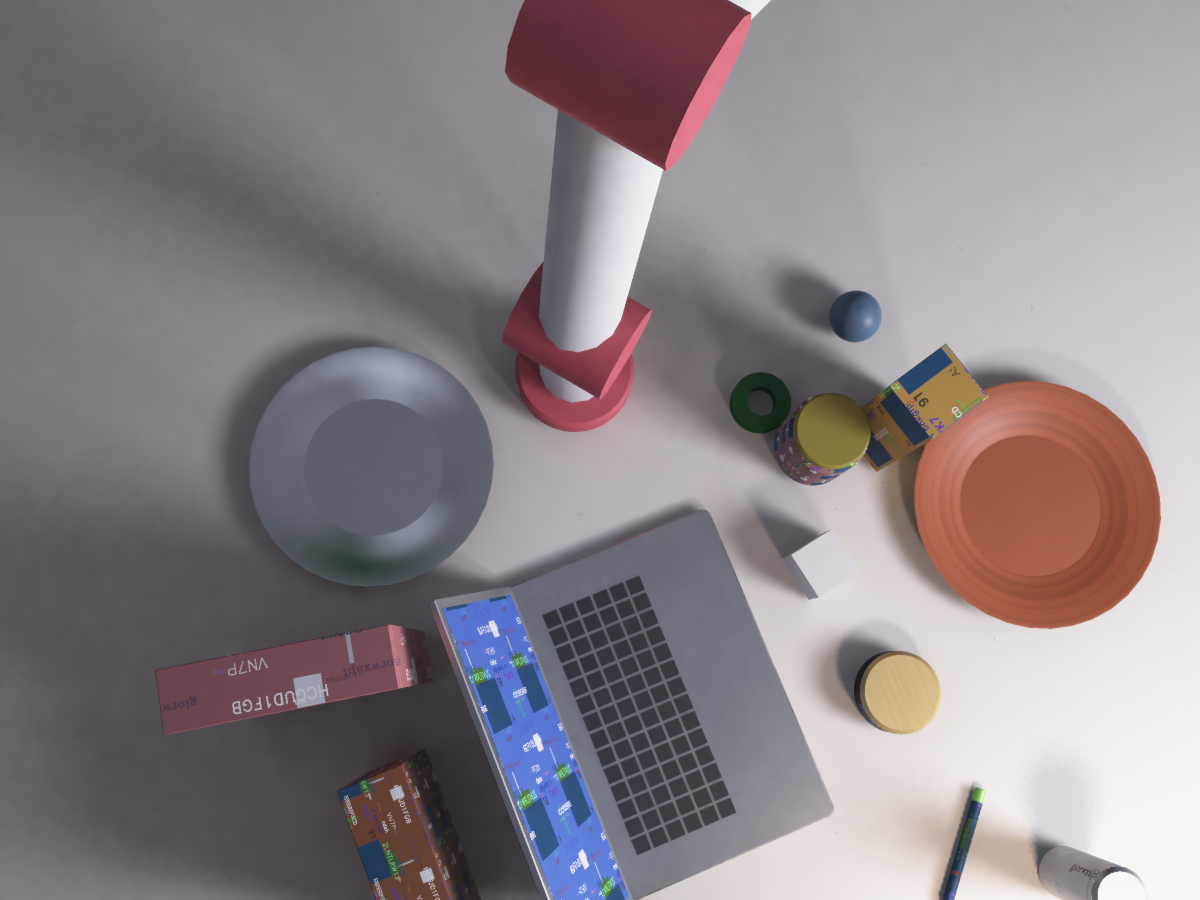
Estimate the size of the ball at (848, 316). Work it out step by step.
Actual size ≈ 5.5 cm
Edge pixels: (829, 316), (881, 316)
Apparent size = 881 − 829 = 52 px
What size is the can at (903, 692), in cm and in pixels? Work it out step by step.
Actual size ≈ 8.9 cm
Edge pixels: (854, 692), (940, 692)
Apparent size = 940 − 854 = 86 px
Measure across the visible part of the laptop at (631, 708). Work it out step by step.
Actual size ≈ 34.4 cm
Edge pixels: (575, 560), (695, 874)
Apparent size = √((695 − 575)² + (874 − 560)²) = 336 px
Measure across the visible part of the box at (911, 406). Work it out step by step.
Actual size ≈ 6.4 cm
Edge pixels: (893, 382), (934, 437)
Apparent size = √((934 − 893)² + (437 − 382)²) = 69 px
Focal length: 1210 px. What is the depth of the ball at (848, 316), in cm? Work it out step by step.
Distance from the camera = focal length × actual size ÷ apparent size = 1210 × 5.5 ÷ 52 = 128.0 cm
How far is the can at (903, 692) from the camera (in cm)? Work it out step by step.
Distance from the camera = focal length × actual size ÷ apparent size = 1210 × 8.9 ÷ 86 = 125.2 cm
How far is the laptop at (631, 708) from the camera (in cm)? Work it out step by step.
Distance from the camera = focal length × actual size ÷ apparent size = 1210 × 34.4 ÷ 336 = 123.9 cm
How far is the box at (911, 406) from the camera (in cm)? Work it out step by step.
Distance from the camera = focal length × actual size ÷ apparent size = 1210 × 6.4 ÷ 69 = 112.2 cm
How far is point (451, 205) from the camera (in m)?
1.360
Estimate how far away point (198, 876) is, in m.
1.229
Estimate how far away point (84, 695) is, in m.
1.255
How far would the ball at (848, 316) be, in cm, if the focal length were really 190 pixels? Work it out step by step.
Distance from the camera = focal length × actual size ÷ apparent size = 190 × 5.5 ÷ 52 = 20.1 cm
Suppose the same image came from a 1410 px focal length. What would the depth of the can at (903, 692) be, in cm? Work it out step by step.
Distance from the camera = focal length × actual size ÷ apparent size = 1410 × 8.9 ÷ 86 = 145.9 cm
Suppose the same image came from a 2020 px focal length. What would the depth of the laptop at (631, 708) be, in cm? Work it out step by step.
Distance from the camera = focal length × actual size ÷ apparent size = 2020 × 34.4 ÷ 336 = 206.8 cm
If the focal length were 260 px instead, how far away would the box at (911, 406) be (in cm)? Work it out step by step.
Distance from the camera = focal length × actual size ÷ apparent size = 260 × 6.4 ÷ 69 = 24.1 cm
